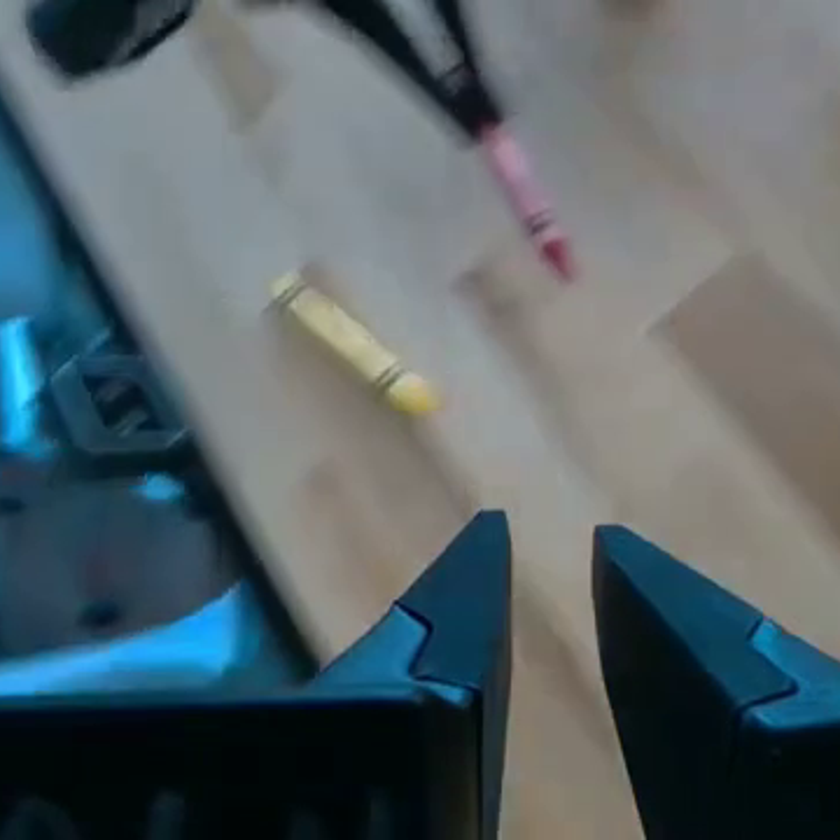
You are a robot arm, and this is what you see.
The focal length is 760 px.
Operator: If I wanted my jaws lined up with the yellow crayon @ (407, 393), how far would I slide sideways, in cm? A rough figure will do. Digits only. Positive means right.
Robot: -5
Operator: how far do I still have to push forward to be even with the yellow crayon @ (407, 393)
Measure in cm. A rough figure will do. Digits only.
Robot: 18
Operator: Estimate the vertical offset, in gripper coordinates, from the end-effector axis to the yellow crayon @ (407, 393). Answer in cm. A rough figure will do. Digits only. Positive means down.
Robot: 4
